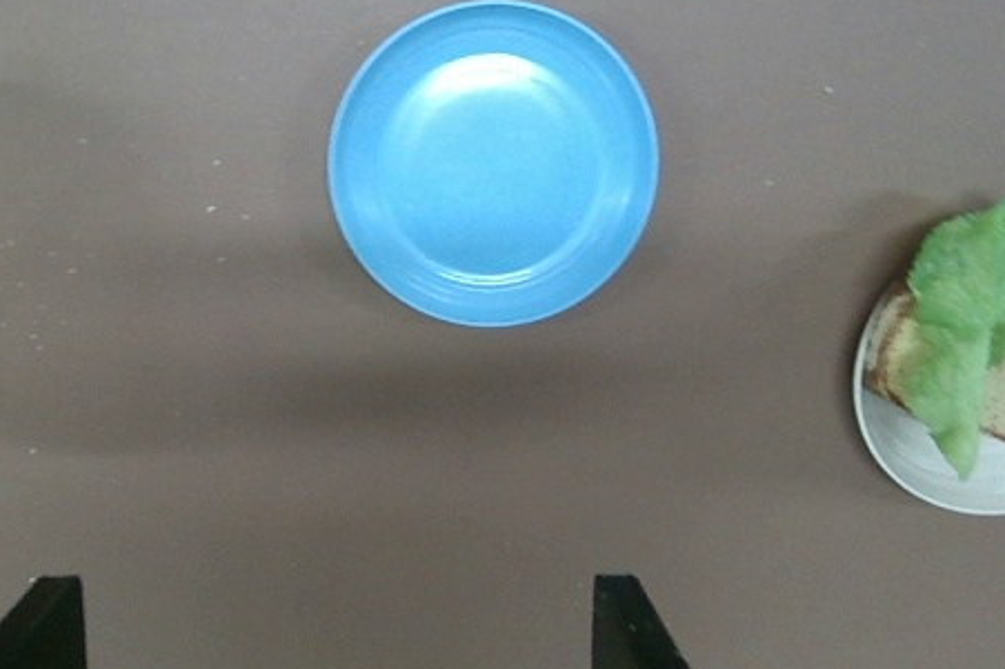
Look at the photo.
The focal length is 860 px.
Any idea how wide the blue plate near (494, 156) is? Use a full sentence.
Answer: Measured across, the blue plate near (494, 156) comes to 7.8 inches.
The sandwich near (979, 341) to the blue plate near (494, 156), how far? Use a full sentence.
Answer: The estimated distance from the blue plate near (494, 156) to the sandwich near (979, 341) is 11.7 inches.
